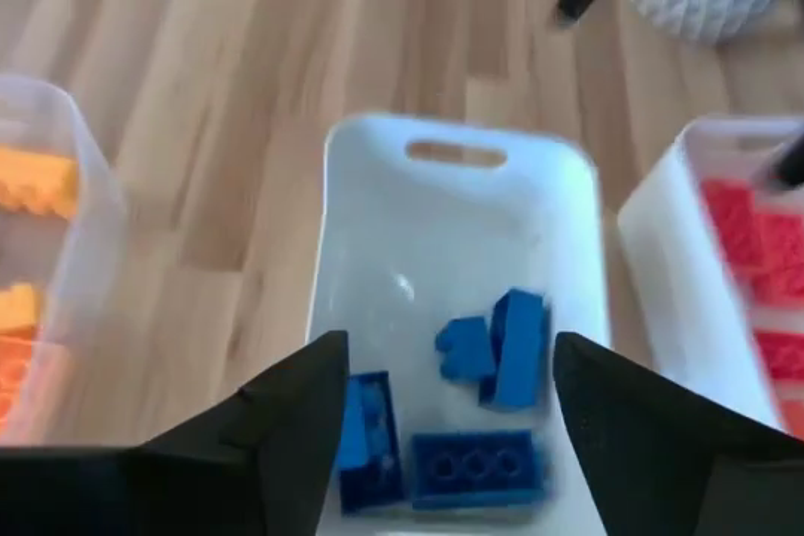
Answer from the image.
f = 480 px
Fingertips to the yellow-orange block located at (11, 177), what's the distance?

27.6 cm in a straight line.

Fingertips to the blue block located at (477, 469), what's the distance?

16.2 cm in a straight line.

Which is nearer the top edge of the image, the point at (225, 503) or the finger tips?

The finger tips are nearer the top of the image than the point at (225, 503).

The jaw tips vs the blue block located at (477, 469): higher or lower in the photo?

In the photo, the jaw tips appear higher than the blue block located at (477, 469).

